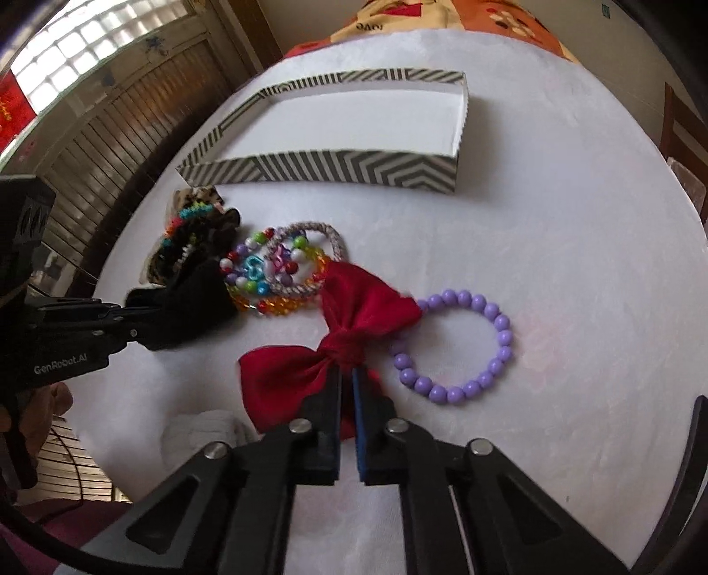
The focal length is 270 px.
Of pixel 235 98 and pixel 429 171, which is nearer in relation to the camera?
pixel 429 171

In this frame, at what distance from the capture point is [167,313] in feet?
0.527

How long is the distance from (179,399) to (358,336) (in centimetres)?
14.8

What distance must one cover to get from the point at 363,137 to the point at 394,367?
230mm

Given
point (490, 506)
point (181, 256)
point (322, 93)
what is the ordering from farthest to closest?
point (322, 93) → point (181, 256) → point (490, 506)

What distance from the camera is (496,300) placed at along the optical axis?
0.144 m

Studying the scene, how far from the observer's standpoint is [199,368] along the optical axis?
0.580 feet

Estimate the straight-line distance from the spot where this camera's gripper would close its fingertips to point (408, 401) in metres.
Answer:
0.039

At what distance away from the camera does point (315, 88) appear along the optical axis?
12.79 inches

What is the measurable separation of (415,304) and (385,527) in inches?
4.92

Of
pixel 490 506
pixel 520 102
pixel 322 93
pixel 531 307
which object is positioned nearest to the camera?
pixel 490 506

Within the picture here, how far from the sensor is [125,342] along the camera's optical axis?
13.4 cm

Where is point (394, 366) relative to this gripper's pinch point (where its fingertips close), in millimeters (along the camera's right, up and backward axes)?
(28, 1, -16)

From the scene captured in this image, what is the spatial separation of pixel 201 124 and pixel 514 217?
705mm

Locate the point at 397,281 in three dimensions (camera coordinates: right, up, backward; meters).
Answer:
(0.035, 0.013, -0.166)

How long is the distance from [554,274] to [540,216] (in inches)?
2.00

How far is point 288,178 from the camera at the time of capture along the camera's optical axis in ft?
0.773

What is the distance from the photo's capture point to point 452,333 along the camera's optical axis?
144 millimetres

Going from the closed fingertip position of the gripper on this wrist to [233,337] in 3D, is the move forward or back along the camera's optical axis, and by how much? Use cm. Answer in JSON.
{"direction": "forward", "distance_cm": 5.1}

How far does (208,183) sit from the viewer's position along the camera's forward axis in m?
0.283

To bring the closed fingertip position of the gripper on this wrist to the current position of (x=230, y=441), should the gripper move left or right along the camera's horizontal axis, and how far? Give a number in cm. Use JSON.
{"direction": "left", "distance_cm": 6.0}

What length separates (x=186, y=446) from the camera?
113 mm

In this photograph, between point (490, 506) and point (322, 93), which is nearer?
point (490, 506)

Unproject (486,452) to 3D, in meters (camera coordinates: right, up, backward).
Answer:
(0.041, -0.043, -0.061)

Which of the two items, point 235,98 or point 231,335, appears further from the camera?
point 235,98

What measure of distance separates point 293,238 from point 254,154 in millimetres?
187

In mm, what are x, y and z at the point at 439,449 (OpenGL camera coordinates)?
(30, -45, -70)
